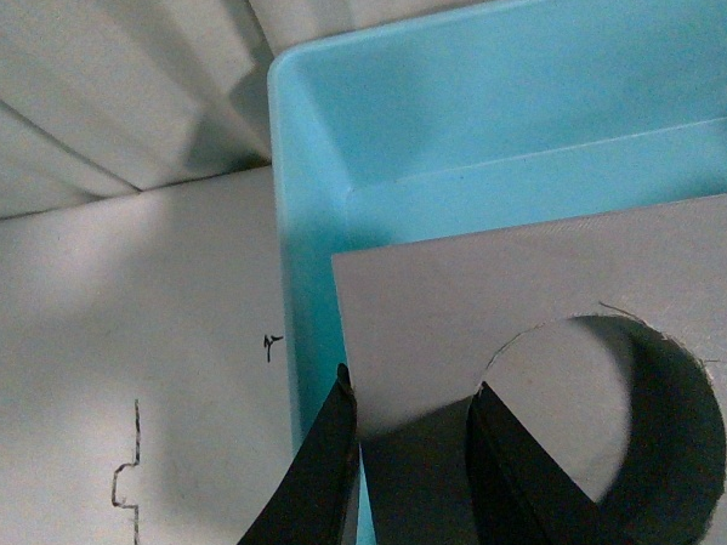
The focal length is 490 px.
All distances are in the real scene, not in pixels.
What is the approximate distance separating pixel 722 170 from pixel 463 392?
244mm

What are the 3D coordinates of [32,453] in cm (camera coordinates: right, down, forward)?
(-18.2, 9.9, 26.0)

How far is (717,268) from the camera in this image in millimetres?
96

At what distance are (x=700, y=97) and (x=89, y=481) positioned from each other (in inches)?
14.52

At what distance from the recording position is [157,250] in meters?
0.29

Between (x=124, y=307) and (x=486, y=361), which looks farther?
(x=124, y=307)

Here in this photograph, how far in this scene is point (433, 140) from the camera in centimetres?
24.5

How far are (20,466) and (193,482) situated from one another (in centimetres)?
10.3

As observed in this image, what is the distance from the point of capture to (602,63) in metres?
0.21

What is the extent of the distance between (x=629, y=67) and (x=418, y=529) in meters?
0.21

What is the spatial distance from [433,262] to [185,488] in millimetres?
209

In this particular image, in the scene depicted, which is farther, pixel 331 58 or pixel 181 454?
pixel 181 454

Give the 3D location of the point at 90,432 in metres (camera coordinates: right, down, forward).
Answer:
(-0.149, 0.087, 0.259)

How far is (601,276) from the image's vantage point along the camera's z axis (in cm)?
9.7

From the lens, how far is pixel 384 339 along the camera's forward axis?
96 mm

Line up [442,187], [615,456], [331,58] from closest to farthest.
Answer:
[615,456]
[331,58]
[442,187]

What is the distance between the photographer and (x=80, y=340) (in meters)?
0.28

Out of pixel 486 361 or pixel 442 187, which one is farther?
pixel 442 187

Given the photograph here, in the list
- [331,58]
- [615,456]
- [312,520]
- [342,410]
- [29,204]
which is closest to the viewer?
[312,520]

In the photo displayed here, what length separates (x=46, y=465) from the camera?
0.26 m

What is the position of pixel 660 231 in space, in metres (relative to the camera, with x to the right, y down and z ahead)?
(0.060, -0.008, 0.097)

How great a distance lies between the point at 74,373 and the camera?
27.3cm

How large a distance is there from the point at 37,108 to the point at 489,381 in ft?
0.73
